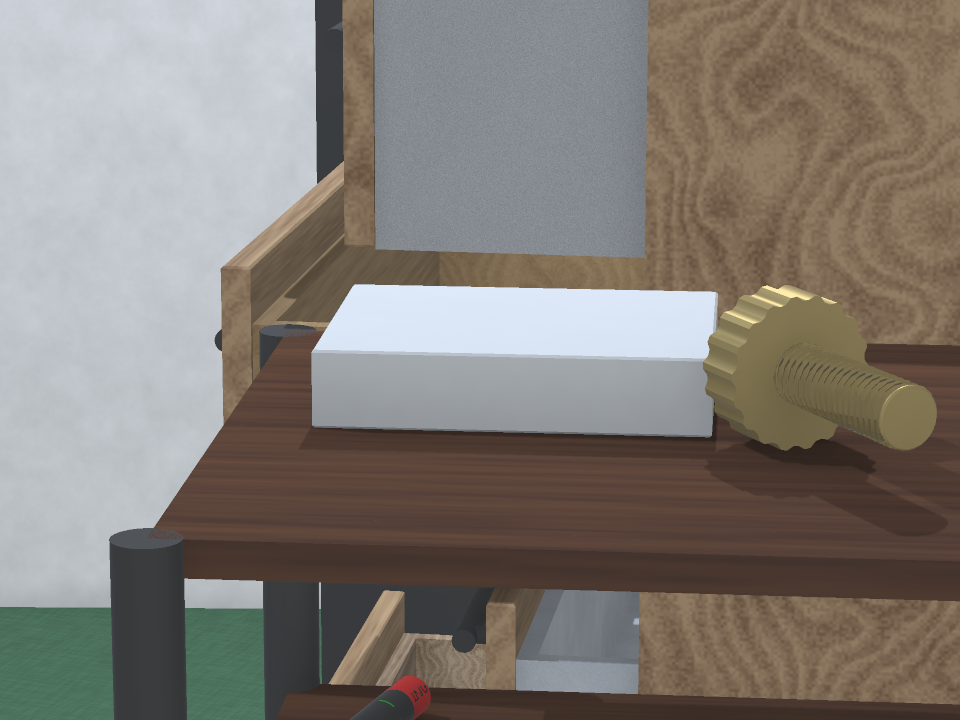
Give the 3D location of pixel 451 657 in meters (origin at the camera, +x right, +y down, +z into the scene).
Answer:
(-0.016, 0.164, 1.694)

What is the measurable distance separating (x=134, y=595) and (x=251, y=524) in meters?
0.041

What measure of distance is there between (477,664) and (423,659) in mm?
30

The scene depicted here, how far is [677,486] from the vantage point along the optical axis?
0.896 m

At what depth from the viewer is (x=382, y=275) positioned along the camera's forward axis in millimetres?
1473

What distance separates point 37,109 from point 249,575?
3543mm

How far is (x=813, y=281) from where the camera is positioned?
1.180 metres

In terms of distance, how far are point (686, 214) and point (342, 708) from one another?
23.6 cm

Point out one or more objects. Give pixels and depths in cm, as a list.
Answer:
- bolt [807,376]: 91.0 cm

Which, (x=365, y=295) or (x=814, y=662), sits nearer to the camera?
(x=365, y=295)

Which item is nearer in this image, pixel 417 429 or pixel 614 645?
pixel 417 429

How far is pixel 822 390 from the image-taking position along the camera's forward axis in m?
0.901

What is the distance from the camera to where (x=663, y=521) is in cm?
86.1

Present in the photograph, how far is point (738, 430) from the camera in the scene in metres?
0.940

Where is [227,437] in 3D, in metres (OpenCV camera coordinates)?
(-0.078, 0.024, 0.949)

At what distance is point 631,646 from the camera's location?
5.159 ft

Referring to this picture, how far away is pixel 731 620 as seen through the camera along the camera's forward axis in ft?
3.988

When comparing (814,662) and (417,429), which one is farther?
(814,662)
